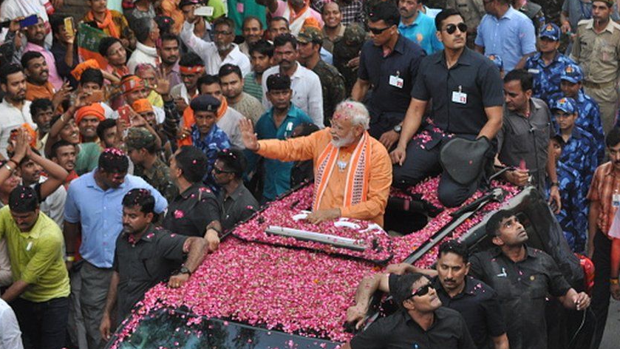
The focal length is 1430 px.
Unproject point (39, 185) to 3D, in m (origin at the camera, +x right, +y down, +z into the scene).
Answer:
(-2.23, 0.09, 11.80)

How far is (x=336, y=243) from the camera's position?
9.53m

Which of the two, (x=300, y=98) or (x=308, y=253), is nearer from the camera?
(x=308, y=253)

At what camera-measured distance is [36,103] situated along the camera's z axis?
41.9 ft

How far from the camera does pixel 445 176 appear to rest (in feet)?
35.2

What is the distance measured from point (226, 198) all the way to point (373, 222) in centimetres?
154

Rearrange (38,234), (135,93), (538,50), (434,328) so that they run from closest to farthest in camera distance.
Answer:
(434,328) < (38,234) < (135,93) < (538,50)

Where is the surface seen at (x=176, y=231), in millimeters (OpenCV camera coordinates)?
(-1001, 425, 10764)

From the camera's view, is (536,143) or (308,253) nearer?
(308,253)

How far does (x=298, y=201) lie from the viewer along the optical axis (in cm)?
1067

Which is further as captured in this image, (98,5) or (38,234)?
(98,5)

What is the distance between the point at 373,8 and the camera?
1214 cm

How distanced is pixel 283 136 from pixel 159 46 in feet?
10.6

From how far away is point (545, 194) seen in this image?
13.0 metres

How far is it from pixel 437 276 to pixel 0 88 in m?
5.86

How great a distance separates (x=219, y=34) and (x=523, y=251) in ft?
22.5

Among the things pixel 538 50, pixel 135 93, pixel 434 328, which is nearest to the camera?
pixel 434 328

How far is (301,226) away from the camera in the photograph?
9.87 meters

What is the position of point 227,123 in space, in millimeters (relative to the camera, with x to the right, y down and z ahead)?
(-779, -483, 13454)

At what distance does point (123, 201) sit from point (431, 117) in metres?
2.70

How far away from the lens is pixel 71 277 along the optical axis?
1198 centimetres

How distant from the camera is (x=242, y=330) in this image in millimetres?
8844

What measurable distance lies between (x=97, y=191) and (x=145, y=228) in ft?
4.63
